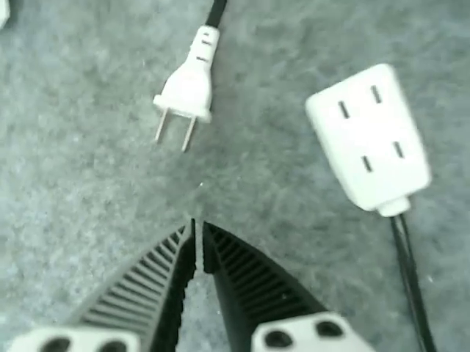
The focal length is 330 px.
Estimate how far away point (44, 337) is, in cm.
6.7
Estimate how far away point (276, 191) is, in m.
0.134
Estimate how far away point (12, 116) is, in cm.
14.7
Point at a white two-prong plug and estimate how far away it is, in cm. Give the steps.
Pixel: (185, 97)
Edge pixels: (164, 85), (211, 89)
Size in pixels = √((211 − 164)² + (89 − 85)²) = 47 px
Physical size ≈ 1.8 cm
Depth = focal length × physical size ÷ size in pixels = 330 × 1.8 ÷ 47 = 12.6 cm
